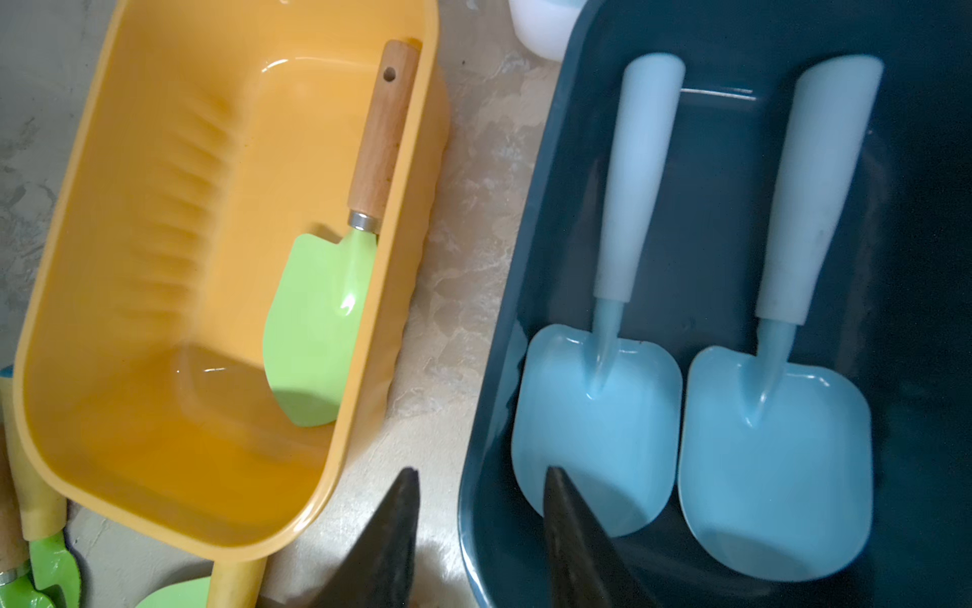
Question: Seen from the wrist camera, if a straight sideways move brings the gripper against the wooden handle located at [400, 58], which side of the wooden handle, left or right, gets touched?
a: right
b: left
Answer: a

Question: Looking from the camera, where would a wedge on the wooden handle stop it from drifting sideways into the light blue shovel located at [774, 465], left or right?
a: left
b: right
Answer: b

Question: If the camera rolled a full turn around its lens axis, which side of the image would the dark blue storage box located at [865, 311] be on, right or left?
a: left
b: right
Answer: b

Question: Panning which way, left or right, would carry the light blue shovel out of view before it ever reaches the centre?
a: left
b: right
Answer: a

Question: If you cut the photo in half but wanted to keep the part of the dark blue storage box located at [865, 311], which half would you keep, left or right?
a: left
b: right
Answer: b

